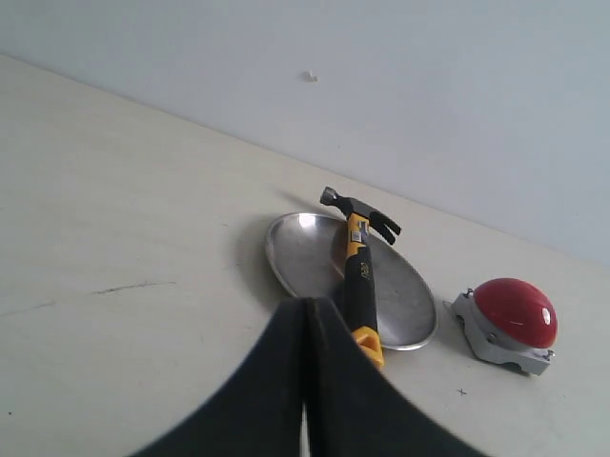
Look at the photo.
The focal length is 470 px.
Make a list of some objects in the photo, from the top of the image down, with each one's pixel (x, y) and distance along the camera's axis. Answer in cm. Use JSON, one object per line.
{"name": "silver metal bowl", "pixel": [306, 252], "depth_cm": 50.2}
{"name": "red push button", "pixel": [516, 307], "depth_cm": 48.2}
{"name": "black and orange hammer", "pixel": [358, 309], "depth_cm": 39.5}

